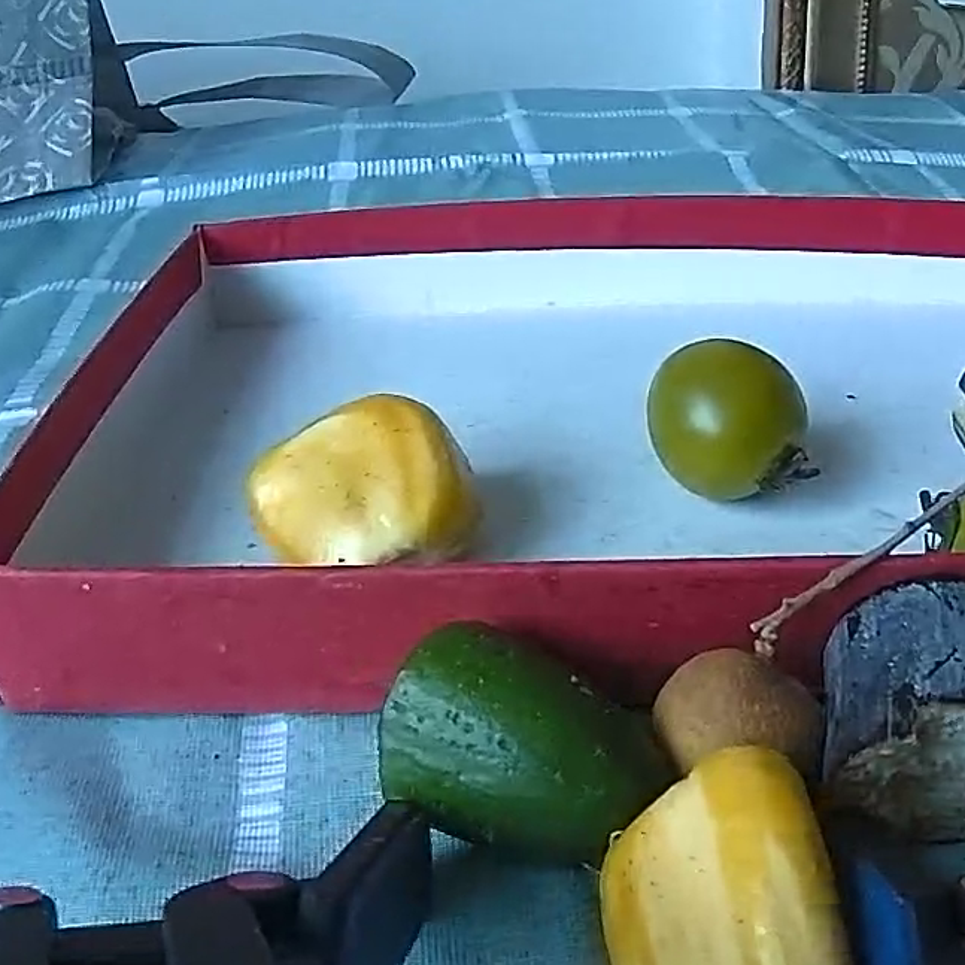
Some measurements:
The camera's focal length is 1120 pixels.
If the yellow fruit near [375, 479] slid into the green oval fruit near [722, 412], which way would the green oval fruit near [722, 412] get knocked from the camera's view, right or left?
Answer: right
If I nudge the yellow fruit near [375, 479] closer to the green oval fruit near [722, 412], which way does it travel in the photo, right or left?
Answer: right
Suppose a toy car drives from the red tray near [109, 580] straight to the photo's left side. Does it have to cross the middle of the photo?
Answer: no
